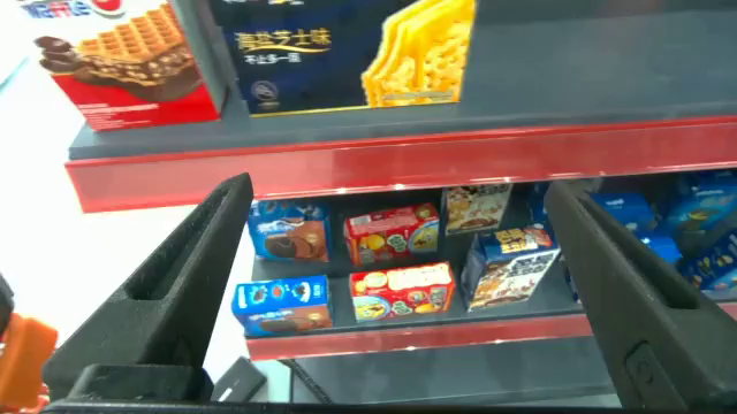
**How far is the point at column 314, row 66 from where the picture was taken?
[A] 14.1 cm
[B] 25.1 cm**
B

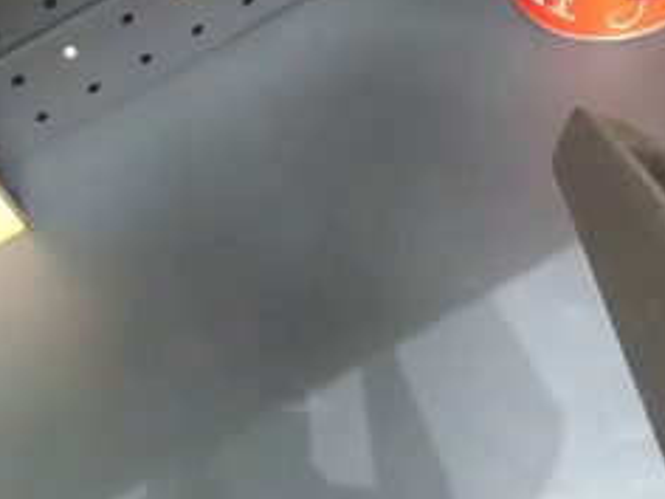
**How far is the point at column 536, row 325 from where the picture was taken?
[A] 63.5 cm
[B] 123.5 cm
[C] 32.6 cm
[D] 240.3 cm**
C

